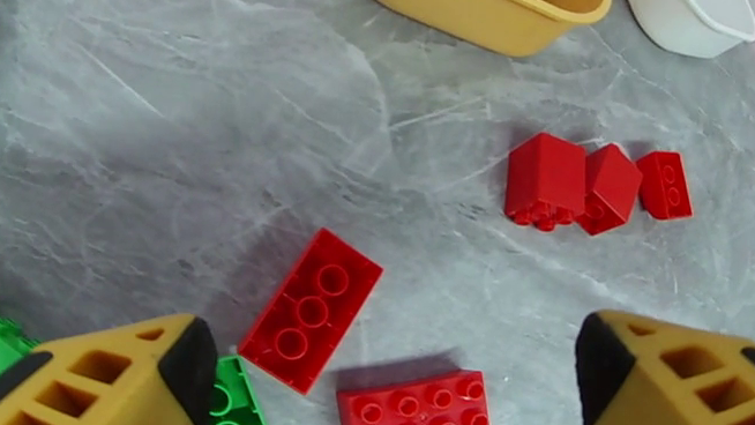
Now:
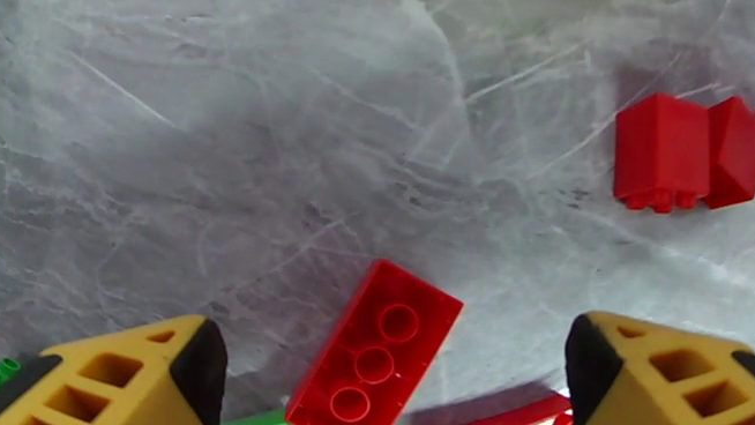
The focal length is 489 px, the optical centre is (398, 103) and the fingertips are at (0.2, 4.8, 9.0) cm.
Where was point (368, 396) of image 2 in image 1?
[306, 338]
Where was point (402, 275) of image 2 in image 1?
[338, 242]
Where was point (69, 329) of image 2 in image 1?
[49, 275]
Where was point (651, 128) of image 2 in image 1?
[535, 158]
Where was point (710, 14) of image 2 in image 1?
[599, 84]
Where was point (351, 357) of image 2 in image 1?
[294, 304]
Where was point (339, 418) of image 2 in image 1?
[282, 355]
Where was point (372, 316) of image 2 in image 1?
[312, 272]
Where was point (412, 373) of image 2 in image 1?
[341, 323]
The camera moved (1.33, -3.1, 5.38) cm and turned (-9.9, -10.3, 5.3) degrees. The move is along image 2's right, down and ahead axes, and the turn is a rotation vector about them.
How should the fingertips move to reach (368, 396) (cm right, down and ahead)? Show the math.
Same point in image 1: (306, 338)
Lens distortion: too large to triangulate
Depth by eye ≈ 13.5 cm
Right of the camera ≈ -0.9 cm
Down from the camera ≈ 9.4 cm
Offset = (right, down, depth) − fingertips = (-0.9, 9.4, 13.5) − (0.2, 4.8, 9.0) = (-1.1, 4.6, 4.5) cm
Between the fingers? no
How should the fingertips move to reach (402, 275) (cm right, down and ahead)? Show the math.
Same point in image 1: (338, 242)
Lens distortion: small
With the camera's turn undone = (338, 242) rotated by (9.9, 10.3, -5.3) degrees = (436, 154)
Shift in y = 154 − 275 = -121 px
Pixels from centre = 154 − 103 = 51 px
Depth = (focal length × move down − pixels from centre × move ahead) ÷ shift = (489 × (-3.1) − 51 × 5.38) ÷ (-121) = (-1515.9 − 274.38) ÷ (-121) = -1790.28 ÷ (-121) = 14.8 cm
Right of the camera ≈ 0.1 cm
Down from the camera ≈ 5.4 cm
Offset = (right, down, depth) − fingertips = (0.1, 5.4, 14.8) − (0.2, 4.8, 9.0) = (-0.1, 0.6, 5.8) cm
Between the fingers? no
